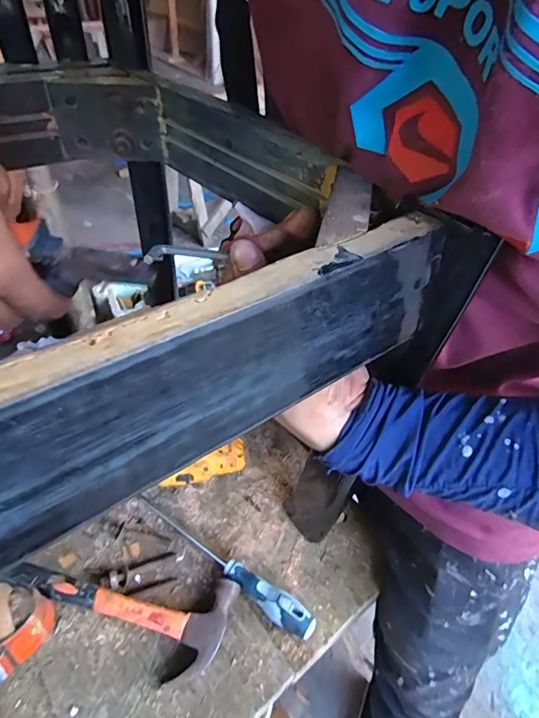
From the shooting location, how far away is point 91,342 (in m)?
0.140

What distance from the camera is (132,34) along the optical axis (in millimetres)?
405

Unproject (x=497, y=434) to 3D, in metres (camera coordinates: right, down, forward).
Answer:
(0.128, 0.042, 0.240)

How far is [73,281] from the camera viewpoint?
0.285 metres

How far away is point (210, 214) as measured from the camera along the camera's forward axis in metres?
1.930

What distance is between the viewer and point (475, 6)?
147 mm

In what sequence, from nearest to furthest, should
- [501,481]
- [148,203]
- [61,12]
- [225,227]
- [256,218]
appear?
[501,481], [256,218], [61,12], [148,203], [225,227]

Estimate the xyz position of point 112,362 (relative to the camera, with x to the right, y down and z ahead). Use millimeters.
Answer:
(-47, 1, 132)

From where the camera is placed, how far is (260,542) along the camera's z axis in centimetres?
51.9

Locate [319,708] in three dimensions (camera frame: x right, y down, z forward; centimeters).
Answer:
(9.5, 65.6, 82.5)

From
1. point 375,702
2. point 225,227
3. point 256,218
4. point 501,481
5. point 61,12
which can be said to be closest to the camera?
point 501,481

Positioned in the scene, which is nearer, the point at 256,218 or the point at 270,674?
the point at 256,218

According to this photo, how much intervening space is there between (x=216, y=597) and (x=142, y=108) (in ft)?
1.584

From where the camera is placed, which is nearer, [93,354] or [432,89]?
[93,354]

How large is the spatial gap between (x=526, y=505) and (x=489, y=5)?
0.227 metres

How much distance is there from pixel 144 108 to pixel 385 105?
27.4 cm

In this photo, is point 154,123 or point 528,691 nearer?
point 154,123

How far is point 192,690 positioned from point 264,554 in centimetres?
14.2

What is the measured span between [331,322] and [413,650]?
1.368 ft

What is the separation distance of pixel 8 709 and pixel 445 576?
0.419 metres

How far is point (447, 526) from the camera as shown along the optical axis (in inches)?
15.20

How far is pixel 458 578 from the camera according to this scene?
0.396 metres

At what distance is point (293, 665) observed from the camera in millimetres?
437
